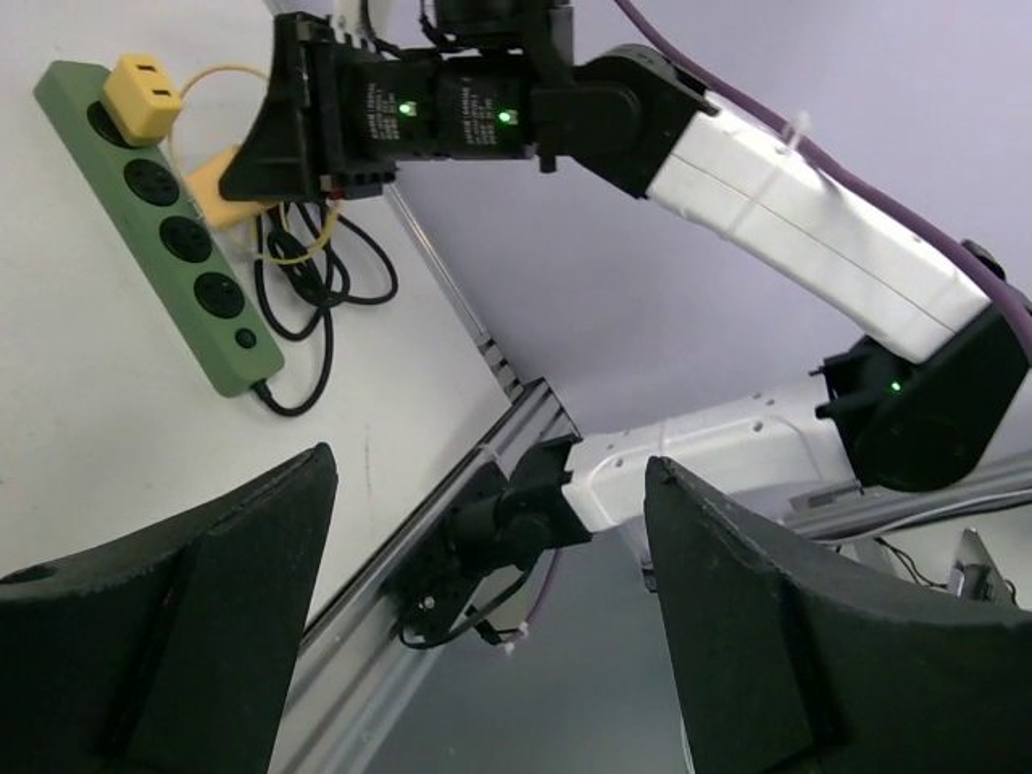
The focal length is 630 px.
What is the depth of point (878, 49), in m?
0.55
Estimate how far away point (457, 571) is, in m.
0.54
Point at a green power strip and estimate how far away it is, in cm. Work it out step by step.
Location: (145, 200)
Opposite edges: (60, 62), (257, 381)
Span in the image = sqrt((257 - 60)^2 + (381 - 62)^2) = 375 px
Physical span ≈ 24.9 cm
Distance from the camera = focal length * physical span / span in the image = 630 * 24.9 / 375 = 41.8 cm
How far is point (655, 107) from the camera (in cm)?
32.6
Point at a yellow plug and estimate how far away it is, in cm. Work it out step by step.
Location: (141, 100)
Opposite edges: (112, 116), (169, 81)
Span in the image = sqrt((169 - 112)^2 + (116 - 81)^2) = 67 px
Physical span ≈ 4.6 cm
Distance from the camera = focal length * physical span / span in the image = 630 * 4.6 / 67 = 43.3 cm
